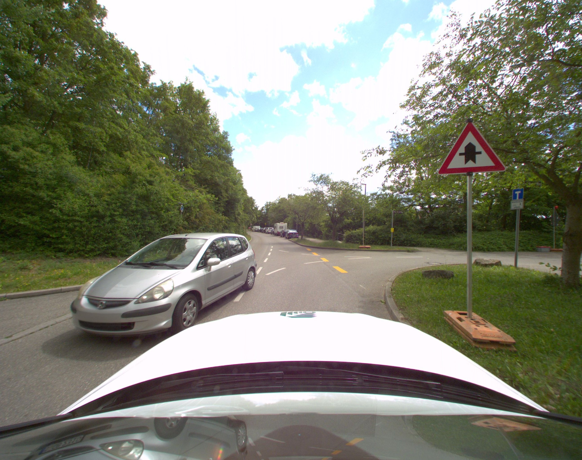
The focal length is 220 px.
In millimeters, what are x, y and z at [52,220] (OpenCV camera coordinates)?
(-7555, -270, 6773)

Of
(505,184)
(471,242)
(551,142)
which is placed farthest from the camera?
(471,242)

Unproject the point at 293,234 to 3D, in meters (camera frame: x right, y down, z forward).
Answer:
(-0.20, 0.84, 32.32)

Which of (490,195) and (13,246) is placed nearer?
(13,246)

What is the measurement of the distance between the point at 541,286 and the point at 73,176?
43.7 feet

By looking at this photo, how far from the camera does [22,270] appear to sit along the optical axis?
5.74 meters

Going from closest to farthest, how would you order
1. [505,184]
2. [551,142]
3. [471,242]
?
[551,142]
[505,184]
[471,242]

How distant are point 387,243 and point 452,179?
12.0 meters

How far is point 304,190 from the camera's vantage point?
19974mm

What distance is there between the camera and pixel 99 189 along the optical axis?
7.72m

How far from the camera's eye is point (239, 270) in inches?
201

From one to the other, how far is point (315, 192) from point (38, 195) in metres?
16.9

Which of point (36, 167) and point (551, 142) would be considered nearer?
point (551, 142)

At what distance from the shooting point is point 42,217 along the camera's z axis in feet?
21.7

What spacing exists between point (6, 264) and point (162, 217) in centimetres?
480

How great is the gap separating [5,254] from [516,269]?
54.0ft

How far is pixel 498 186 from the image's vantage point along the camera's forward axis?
8.07 metres

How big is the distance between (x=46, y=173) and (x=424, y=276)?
11.8 metres

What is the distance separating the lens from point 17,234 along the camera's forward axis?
275 inches

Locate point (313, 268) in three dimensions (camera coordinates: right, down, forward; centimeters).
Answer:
(73, 159, 879)

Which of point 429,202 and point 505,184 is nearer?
point 505,184

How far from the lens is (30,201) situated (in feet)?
21.7

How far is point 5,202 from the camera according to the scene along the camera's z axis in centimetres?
663
